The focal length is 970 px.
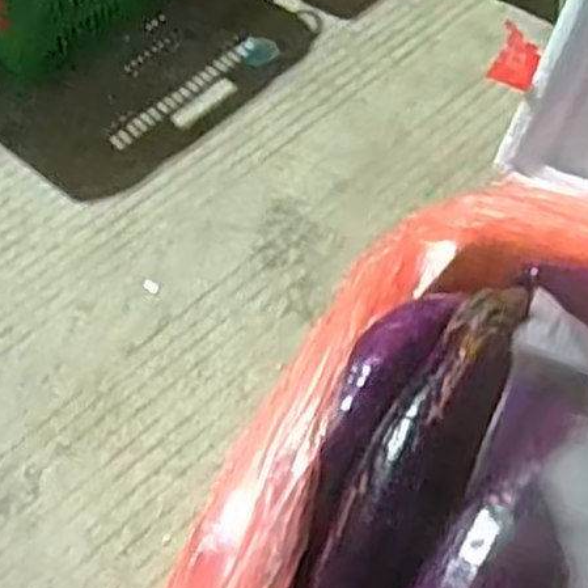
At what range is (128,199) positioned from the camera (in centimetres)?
120.5

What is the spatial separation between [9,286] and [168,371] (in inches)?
9.20

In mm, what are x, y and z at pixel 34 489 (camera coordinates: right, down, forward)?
(-263, 197, 982)

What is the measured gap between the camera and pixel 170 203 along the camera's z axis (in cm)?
119.8

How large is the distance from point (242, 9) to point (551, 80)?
75.6 centimetres

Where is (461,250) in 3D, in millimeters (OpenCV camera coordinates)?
(128, -34, 758)

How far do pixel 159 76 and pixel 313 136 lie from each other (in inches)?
11.17

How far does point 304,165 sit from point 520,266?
1.756 ft

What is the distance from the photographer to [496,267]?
0.75 metres

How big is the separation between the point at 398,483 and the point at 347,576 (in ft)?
0.20

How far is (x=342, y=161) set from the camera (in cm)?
124.4

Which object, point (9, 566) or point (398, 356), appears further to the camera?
point (9, 566)

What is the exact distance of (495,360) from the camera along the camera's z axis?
0.63 m

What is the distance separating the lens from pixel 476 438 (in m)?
0.62

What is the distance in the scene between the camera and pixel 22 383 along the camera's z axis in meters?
1.06

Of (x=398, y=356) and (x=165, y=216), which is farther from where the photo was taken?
(x=165, y=216)

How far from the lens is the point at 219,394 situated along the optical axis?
104.5 centimetres

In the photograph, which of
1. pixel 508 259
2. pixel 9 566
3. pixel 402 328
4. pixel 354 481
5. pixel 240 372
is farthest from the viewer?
pixel 240 372

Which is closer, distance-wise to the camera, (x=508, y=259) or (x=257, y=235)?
(x=508, y=259)

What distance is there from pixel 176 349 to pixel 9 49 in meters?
0.50

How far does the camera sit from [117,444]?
1.01 meters

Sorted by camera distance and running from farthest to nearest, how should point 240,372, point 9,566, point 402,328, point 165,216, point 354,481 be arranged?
point 165,216, point 240,372, point 9,566, point 402,328, point 354,481

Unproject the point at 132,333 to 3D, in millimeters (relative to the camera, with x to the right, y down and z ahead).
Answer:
(-184, 45, 1100)
